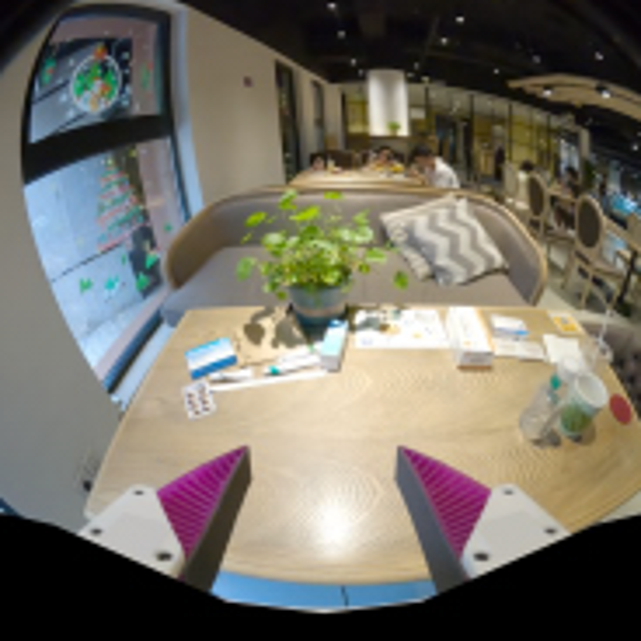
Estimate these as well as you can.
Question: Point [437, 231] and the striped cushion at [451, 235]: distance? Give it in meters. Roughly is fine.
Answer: 0.07

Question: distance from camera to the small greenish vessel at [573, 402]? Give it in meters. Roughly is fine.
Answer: 0.38

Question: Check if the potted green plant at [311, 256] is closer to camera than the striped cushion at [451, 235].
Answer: yes

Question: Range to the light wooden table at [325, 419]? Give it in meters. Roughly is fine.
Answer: 0.50

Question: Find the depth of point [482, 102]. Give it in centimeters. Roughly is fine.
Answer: 421

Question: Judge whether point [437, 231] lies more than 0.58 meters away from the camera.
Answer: yes

